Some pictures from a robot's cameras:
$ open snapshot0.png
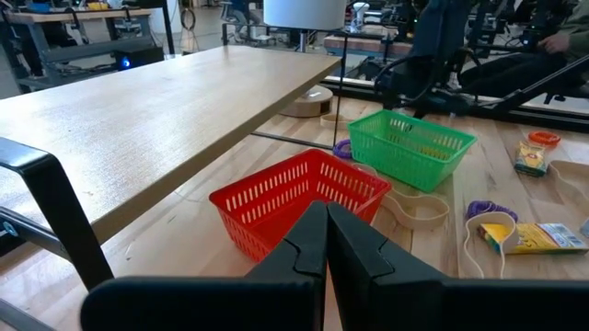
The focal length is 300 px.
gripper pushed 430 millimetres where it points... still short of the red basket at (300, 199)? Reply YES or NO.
NO
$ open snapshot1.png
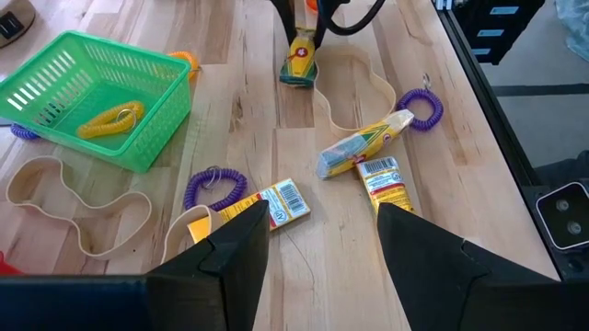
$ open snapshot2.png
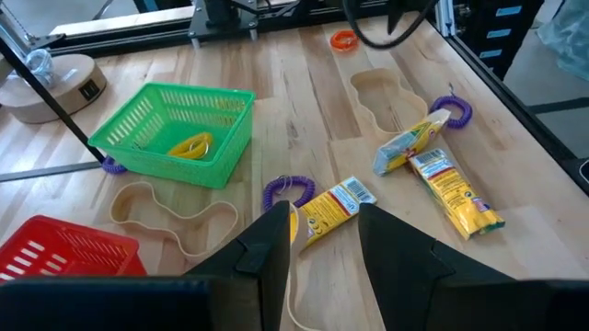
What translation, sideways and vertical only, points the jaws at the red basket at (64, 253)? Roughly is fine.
222 millimetres left, 110 millimetres down
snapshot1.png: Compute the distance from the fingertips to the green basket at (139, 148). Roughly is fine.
about 207 millimetres
